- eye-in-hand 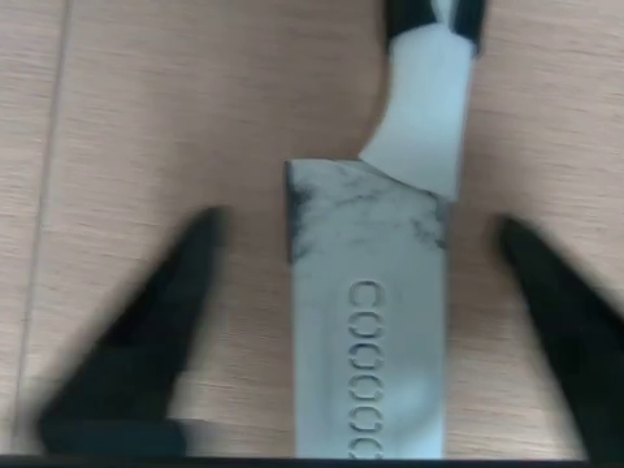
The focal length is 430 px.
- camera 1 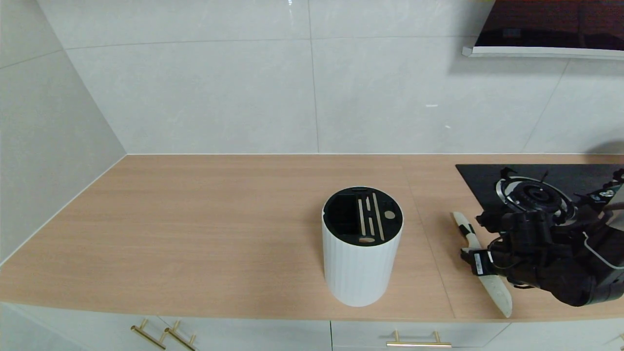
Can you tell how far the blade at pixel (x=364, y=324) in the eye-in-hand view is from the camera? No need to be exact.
12 centimeters.

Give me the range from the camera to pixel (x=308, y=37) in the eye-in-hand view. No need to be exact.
12 centimeters.

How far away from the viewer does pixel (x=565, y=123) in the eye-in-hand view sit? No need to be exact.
13 centimeters.

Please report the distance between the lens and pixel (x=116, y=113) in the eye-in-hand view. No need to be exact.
12 centimeters.

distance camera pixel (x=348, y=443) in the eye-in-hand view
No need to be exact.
12 centimeters.

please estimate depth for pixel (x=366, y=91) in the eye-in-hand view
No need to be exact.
12 centimeters.

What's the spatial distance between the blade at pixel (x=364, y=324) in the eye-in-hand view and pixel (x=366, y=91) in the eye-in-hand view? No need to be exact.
7 centimeters.

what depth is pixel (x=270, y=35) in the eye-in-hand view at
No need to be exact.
12 centimeters.

